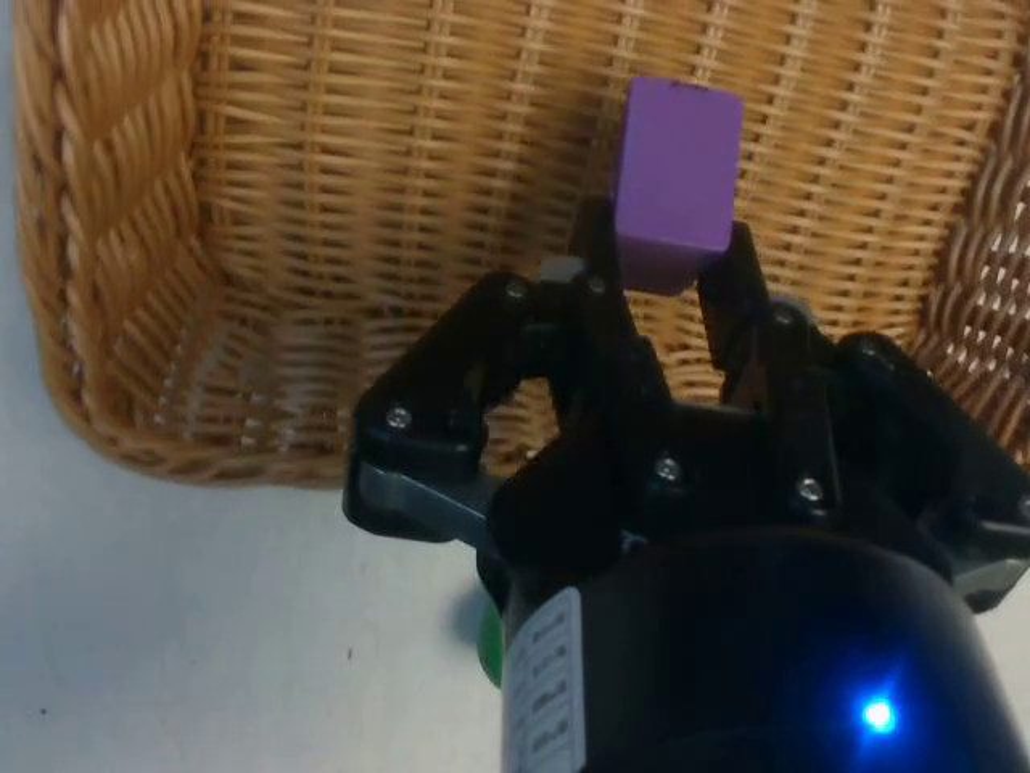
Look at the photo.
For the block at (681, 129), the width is 1.0 inches.
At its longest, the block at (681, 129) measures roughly 1.9 inches.
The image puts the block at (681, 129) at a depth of 8.6 inches.
